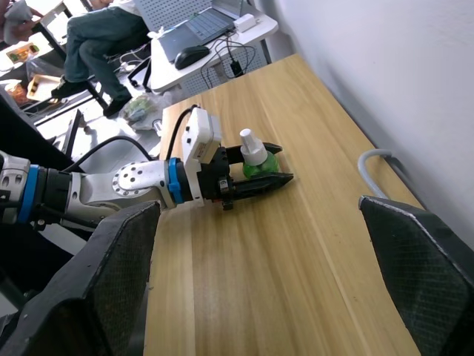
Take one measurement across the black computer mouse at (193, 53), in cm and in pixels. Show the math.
Physical size ~ 10.6 cm
Edge pixels: (174, 63), (206, 47)
Size in pixels = sqrt((206 - 174)**2 + (63 - 47)**2) = 36 px
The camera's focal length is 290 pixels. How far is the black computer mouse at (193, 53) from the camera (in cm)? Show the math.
Distance = focal length * physical size / size in pixels = 290 * 10.6 / 36 = 85.4 cm
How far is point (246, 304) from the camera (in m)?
0.283
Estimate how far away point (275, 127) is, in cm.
45.0
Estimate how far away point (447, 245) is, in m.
0.065
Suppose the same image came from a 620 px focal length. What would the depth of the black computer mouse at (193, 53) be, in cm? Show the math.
Distance = focal length * physical size / size in pixels = 620 * 10.6 / 36 = 182.6 cm
